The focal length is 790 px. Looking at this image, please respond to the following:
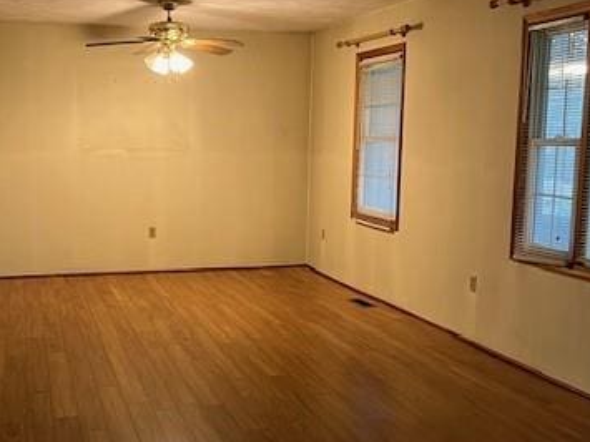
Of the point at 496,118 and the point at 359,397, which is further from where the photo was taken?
the point at 496,118

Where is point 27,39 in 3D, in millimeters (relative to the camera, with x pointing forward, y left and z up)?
(7111, 2436, 1660)

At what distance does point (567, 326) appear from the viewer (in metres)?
4.49

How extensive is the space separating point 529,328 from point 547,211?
0.69m

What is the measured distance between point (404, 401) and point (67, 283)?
3.97 meters

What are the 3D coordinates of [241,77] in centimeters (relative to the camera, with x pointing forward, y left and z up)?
(787, 53, 141)

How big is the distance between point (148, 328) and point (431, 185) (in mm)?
2282

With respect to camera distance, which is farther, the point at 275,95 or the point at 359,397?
the point at 275,95

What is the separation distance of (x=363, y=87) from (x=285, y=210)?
1.69 metres

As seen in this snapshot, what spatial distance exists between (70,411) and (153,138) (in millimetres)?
4211

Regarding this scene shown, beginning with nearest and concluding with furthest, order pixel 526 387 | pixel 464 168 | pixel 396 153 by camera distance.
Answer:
1. pixel 526 387
2. pixel 464 168
3. pixel 396 153

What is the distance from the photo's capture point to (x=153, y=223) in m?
7.72

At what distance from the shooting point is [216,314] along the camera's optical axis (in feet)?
19.8

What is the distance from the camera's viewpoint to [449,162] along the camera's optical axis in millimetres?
5655

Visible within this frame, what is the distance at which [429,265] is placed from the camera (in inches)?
233

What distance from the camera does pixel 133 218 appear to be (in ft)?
25.1

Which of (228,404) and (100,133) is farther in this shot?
(100,133)

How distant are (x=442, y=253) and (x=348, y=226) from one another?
1.67 meters

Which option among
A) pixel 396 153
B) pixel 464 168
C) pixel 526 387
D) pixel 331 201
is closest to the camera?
pixel 526 387

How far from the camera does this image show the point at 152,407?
3918 millimetres

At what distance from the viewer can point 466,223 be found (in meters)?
5.45

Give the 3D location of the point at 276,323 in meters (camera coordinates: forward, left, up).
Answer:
(5.83, 0.14, -0.76)

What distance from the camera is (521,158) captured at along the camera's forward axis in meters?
4.87
